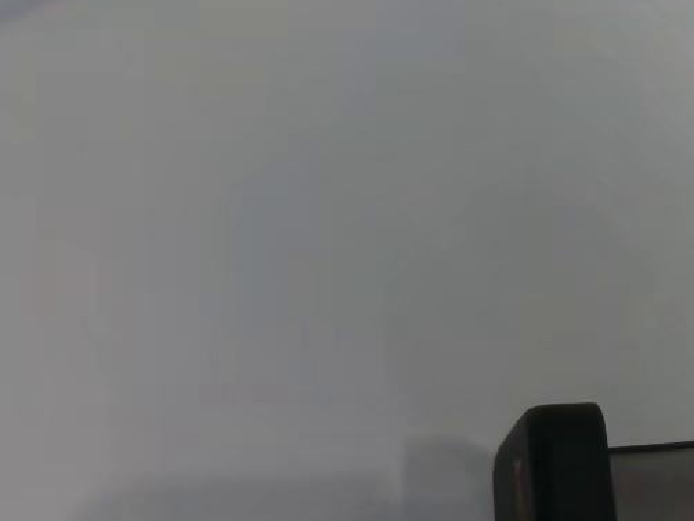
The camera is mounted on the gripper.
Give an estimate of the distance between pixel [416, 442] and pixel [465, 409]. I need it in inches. 0.7
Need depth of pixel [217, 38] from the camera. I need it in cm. 35.0
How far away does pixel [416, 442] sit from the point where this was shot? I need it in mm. 266
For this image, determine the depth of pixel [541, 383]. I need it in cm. 26.9
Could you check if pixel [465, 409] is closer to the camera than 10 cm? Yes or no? No
